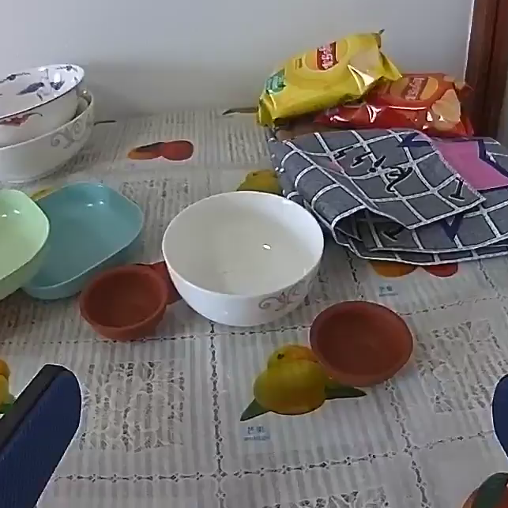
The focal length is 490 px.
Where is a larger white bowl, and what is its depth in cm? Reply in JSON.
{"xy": [21, 162], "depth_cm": 49.6}
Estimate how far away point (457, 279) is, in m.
0.414
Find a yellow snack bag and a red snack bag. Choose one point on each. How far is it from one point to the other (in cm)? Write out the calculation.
Yellow snack bag: at (337, 73), depth ~ 56.7 cm
Red snack bag: at (425, 101), depth ~ 56.3 cm
Gap in the image plane ~ 11.2 cm
Depth gap = 56.7 - 56.3 = 0.4 cm
Total distance = sqrt(gap in the image plane**2 + depth gap**2) = sqrt(11.2**2 + 0.4**2) = 11.2 cm
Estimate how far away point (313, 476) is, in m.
0.276
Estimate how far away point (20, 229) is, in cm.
40.0
